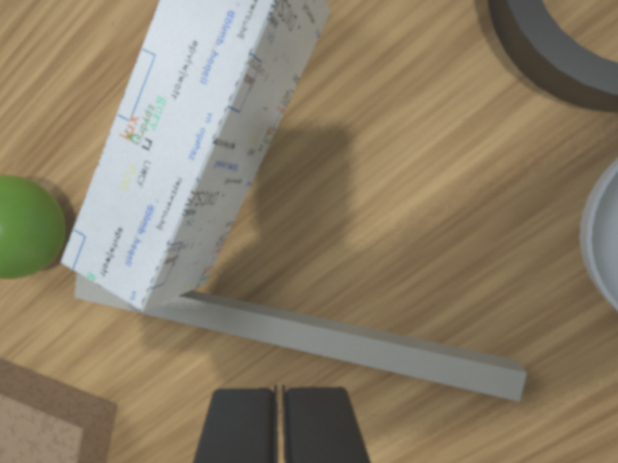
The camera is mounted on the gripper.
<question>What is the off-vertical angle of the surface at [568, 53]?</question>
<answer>90 deg</answer>
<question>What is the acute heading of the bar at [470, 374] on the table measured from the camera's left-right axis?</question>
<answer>9 deg</answer>
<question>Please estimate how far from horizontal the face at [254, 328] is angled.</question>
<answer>0 deg</answer>
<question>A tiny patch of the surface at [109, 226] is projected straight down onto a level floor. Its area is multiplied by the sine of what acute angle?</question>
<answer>90 deg</answer>
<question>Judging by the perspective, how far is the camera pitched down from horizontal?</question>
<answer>79 deg</answer>
